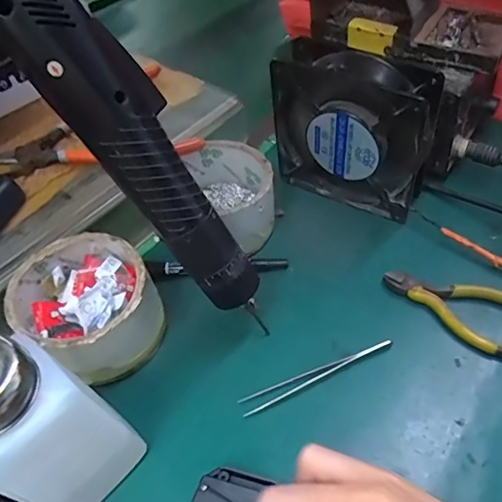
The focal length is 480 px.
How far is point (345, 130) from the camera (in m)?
0.360
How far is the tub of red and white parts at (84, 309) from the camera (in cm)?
31.3
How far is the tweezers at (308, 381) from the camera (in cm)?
31.4
